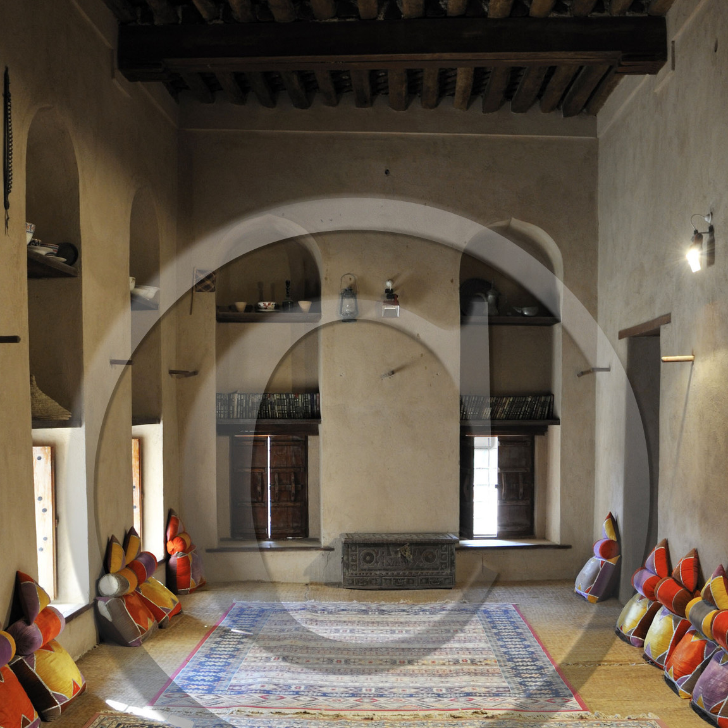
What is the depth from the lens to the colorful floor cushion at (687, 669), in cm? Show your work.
Edge pixels: (705, 638), (676, 693)
True size parallel to the image plane ≈ 32.9 cm
Size in the image = sqrt((705 - 676)^2 + (693 - 638)^2) = 62 px
Focal length ≈ 1010 px
Depth = focal length * true size / size in the image = 1010 * 32.9 / 62 = 536.0 cm
